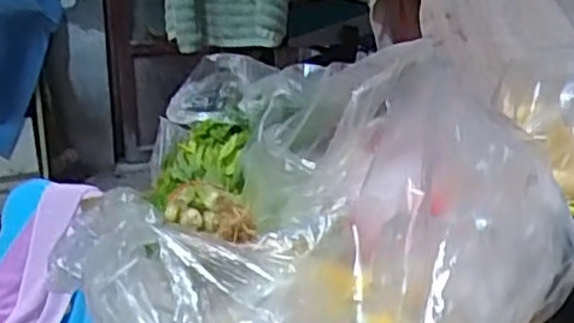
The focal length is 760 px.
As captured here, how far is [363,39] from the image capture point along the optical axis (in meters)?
2.199

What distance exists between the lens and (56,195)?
134.1cm

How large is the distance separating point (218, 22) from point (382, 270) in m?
1.401

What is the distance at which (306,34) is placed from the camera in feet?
8.154

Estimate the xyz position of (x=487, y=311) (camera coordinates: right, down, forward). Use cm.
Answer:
(14.3, 10.7, 53.2)

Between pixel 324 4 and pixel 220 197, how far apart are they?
1.727 meters

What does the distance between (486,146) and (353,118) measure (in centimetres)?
12.9

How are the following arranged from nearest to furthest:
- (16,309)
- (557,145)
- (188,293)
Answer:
(188,293), (557,145), (16,309)

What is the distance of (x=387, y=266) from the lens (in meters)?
0.496

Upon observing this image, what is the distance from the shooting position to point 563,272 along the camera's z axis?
537 mm

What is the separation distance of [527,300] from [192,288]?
0.241 m

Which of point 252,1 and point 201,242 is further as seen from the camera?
point 252,1

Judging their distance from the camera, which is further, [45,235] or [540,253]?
[45,235]

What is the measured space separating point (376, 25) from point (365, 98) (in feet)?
2.928

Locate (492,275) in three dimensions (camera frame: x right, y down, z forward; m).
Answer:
(0.146, 0.081, 0.532)

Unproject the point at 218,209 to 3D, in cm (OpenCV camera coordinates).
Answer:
(-6.2, 4.3, 70.1)

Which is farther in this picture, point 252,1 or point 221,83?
point 252,1

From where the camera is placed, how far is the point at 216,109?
3.325 feet

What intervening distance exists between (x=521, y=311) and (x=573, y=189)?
0.247 m

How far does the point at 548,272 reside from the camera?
54.3 centimetres

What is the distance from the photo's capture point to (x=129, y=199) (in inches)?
32.98

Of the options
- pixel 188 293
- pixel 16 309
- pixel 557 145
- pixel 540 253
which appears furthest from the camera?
pixel 16 309

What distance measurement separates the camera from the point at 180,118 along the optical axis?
1.016 meters
